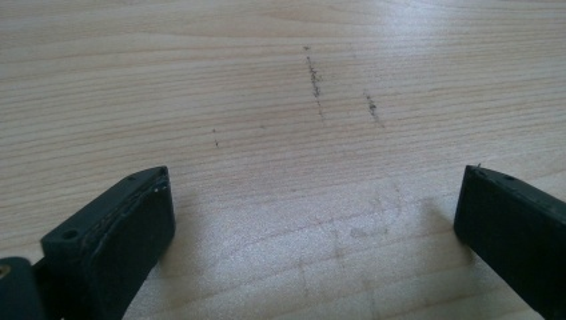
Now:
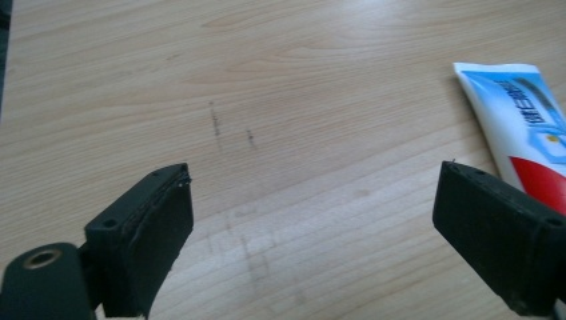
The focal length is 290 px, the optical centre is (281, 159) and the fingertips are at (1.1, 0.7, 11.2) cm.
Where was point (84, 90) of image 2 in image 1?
[114, 6]
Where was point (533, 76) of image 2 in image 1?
out of view
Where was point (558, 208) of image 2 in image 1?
out of view
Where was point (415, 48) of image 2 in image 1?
out of view
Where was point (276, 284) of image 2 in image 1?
out of view
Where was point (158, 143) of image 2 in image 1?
[219, 94]
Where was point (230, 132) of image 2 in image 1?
[338, 94]
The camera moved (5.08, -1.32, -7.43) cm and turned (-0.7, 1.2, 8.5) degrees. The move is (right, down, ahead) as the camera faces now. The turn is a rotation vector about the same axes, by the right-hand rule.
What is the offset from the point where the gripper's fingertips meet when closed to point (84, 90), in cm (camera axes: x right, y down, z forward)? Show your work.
Match in image 1: (114, 6)
Lens distortion: small
Without the rotation = (114, 6) rotated by (0.7, -1.2, -8.5) degrees = (83, 27)
Disparity in y = 27 − 90 = -63 px
Pixels from centre = 27 − 159 = -132 px
Depth = (focal length × move down − pixels from centre × move ahead) ÷ disparity = (290 × (-1.32) − (-132) × (-7.43)) ÷ (-63) = (-382.8 − 980.76) ÷ (-63) = -1363.56 ÷ (-63) = 21.6 cm
Right of the camera = (x − centre x) × depth ÷ focal length = (84 − 281) × 21.6 ÷ 290 = -14.7 cm
Down from the camera = (y − centre y) × depth ÷ focal length = (90 − 159) × 21.6 ÷ 290 = -5.1 cm
From the fingertips = (right, down, depth) − fingertips = (-14.7, -5.1, 21.6) − (1.1, 0.7, 11.2) = (-15.8, -5.8, 10.4) cm
Between the fingers? no
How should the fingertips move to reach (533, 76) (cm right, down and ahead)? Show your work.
Match in image 1: out of view, so can't triangulate
Depth by eye ≈ 19.1 cm
Right of the camera ≈ 16.8 cm
Down from the camera ≈ -5.5 cm
From the fingertips = (right, down, depth) − fingertips = (16.8, -5.5, 19.1) − (1.1, 0.7, 11.2) = (15.7, -6.2, 7.9) cm
Between the fingers? no
